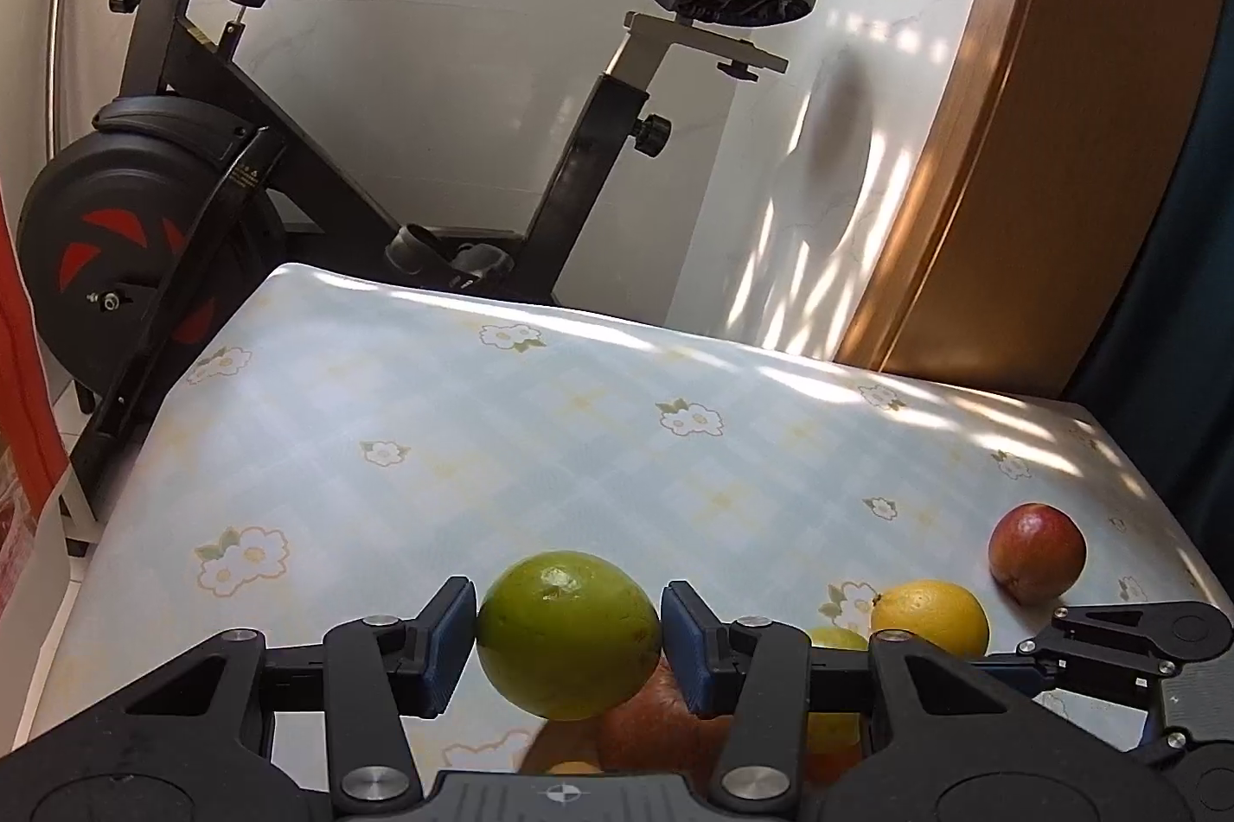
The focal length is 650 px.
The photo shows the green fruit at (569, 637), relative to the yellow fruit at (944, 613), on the left.
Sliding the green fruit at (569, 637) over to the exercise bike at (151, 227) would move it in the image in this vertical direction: up.
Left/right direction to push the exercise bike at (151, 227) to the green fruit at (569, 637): right.
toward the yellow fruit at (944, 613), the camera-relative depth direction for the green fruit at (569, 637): farther
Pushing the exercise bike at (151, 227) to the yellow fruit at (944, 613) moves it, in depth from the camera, closer
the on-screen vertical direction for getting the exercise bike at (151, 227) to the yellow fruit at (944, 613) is down
